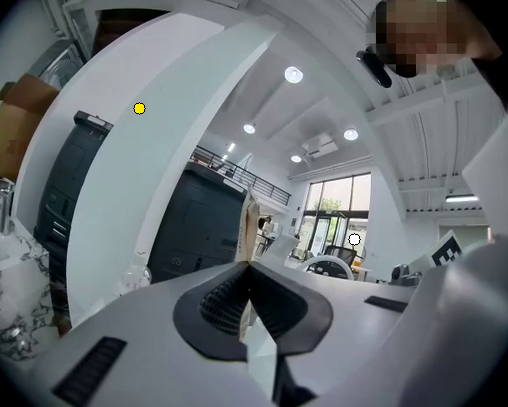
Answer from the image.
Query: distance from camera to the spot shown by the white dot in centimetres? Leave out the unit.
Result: 421
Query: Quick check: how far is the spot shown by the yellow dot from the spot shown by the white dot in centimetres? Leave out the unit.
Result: 593
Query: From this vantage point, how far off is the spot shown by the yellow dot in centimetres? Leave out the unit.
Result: 23
